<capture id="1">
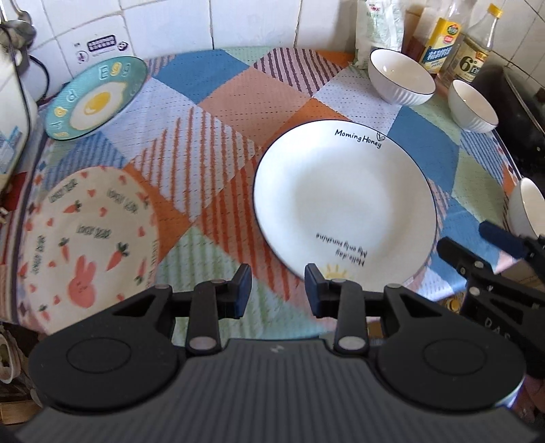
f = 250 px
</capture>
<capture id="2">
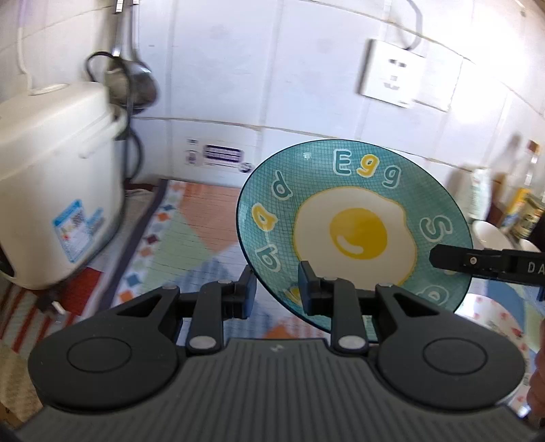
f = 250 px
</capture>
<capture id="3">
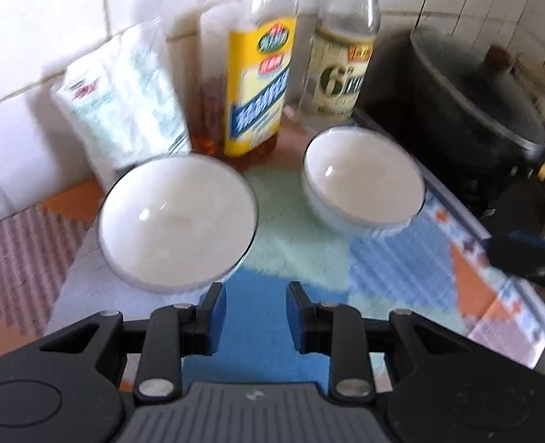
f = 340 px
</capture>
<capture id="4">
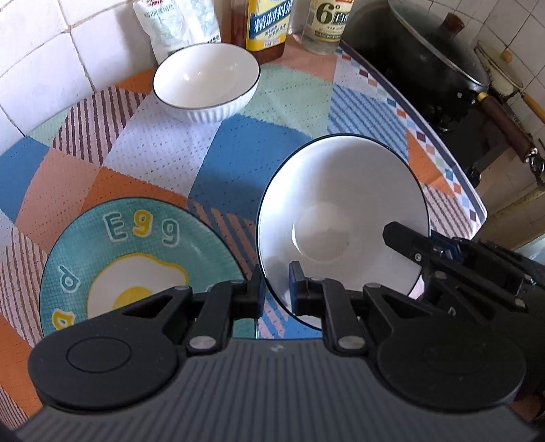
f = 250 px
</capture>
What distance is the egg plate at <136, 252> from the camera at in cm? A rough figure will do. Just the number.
19
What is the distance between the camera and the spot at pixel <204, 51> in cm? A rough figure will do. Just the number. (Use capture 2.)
29
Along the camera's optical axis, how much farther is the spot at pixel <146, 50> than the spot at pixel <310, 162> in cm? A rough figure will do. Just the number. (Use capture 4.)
12
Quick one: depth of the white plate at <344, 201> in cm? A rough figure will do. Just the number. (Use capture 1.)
27
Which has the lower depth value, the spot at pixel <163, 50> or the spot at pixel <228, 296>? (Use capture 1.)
spot at pixel <228, 296>
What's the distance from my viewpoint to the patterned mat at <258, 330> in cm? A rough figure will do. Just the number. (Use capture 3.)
25
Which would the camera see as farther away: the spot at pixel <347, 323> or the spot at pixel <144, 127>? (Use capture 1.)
spot at pixel <144, 127>
